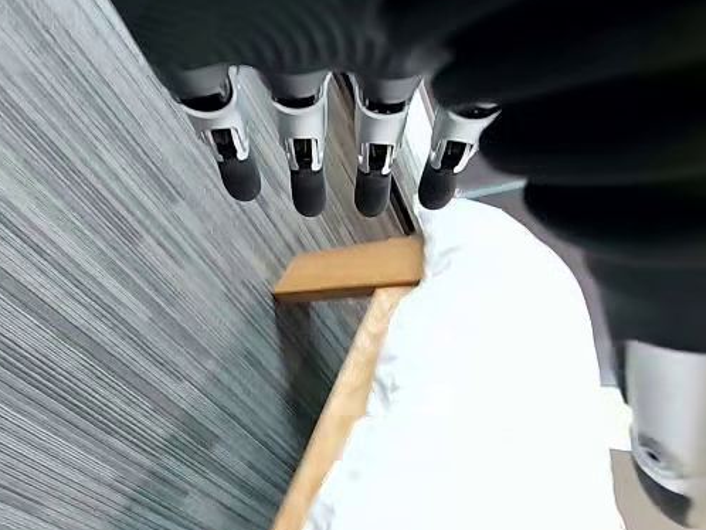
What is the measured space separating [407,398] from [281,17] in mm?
531

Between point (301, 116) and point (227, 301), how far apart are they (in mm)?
751

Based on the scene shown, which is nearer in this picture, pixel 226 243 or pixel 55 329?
pixel 55 329

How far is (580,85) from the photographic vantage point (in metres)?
0.072

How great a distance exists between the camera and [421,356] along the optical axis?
1.927ft

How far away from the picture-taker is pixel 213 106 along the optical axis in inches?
4.98

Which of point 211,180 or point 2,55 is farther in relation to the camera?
point 211,180

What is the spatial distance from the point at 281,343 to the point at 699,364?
885 millimetres

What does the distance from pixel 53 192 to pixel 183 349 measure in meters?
0.298

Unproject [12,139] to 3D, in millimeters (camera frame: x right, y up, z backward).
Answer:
(-429, 156, -597)

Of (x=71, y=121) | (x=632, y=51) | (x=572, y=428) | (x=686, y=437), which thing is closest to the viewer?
(x=632, y=51)

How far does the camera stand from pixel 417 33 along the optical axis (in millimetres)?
68

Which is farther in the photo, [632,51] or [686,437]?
[686,437]

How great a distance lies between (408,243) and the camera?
2.840 feet

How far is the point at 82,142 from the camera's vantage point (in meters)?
0.669

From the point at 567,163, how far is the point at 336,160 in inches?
45.83

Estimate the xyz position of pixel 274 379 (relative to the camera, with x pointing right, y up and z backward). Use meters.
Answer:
(-0.166, -0.242, -0.926)

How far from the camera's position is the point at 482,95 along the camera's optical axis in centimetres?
7.1

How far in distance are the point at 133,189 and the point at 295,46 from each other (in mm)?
731

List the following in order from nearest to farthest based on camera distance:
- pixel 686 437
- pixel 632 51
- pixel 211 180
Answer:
pixel 632 51
pixel 686 437
pixel 211 180

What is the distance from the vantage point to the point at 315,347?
3.445 ft

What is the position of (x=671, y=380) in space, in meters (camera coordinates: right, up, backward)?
(0.098, -0.036, -0.129)

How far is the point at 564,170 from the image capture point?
3.38 inches
